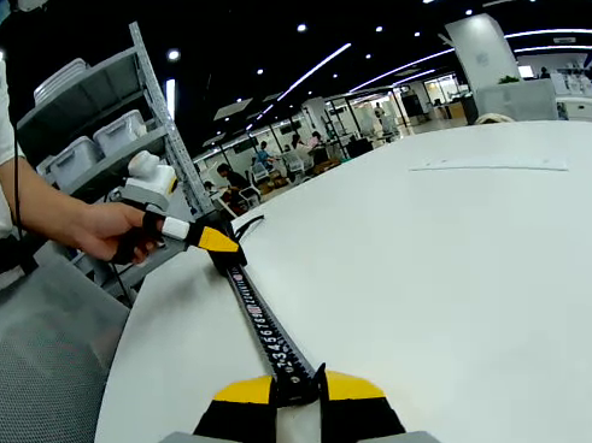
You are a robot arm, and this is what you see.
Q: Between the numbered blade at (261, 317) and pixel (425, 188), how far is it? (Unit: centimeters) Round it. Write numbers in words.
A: twenty-nine centimetres
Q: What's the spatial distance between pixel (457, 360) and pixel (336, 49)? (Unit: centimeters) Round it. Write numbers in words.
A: five hundred forty-four centimetres
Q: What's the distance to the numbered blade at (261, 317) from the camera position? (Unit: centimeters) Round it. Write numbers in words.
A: eighteen centimetres
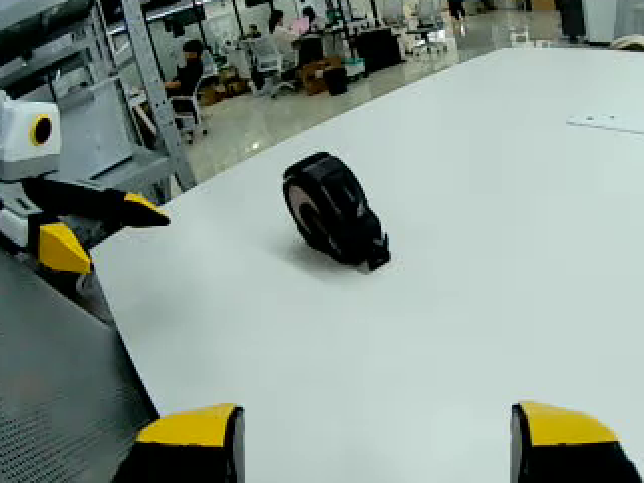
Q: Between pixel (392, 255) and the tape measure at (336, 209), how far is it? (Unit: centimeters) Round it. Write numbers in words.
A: six centimetres
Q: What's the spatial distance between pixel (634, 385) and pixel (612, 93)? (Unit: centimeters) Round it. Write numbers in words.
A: fifty-eight centimetres
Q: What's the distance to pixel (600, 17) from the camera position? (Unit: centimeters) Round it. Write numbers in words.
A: three hundred sixty-six centimetres
